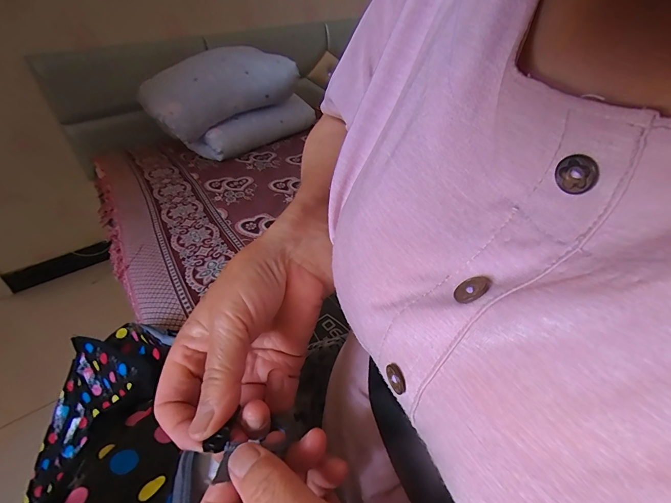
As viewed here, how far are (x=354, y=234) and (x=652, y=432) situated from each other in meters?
0.128

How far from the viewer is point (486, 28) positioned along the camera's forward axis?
0.440 feet

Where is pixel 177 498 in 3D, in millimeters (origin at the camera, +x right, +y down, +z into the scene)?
(-95, 149, 206)

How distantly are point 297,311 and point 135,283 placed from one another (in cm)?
68.5

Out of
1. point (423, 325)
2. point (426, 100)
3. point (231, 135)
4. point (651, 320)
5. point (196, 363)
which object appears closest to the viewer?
point (651, 320)

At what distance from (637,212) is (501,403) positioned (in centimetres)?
6.8

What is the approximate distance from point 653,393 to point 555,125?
0.079 metres

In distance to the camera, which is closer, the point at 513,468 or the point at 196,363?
the point at 513,468

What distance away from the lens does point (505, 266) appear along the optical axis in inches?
4.65

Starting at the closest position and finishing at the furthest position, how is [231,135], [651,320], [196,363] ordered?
[651,320] < [196,363] < [231,135]

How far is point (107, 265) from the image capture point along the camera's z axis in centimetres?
164.1

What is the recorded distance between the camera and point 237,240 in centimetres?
85.3

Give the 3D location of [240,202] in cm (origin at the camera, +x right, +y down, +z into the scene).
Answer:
(-29.3, -15.3, 105.8)

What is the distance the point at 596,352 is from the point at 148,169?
1469 millimetres

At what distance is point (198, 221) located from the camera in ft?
3.175

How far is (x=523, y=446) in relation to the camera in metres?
0.098

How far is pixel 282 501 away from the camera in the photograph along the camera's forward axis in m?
0.138

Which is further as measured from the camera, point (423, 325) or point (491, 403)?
point (423, 325)

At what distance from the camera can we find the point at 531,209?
0.120 m

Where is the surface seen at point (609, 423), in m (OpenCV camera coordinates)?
(0.068, 0.043, 0.085)

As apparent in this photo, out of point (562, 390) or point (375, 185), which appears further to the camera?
point (375, 185)

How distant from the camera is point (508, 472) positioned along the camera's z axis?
0.330ft

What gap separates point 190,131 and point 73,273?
3.127ft
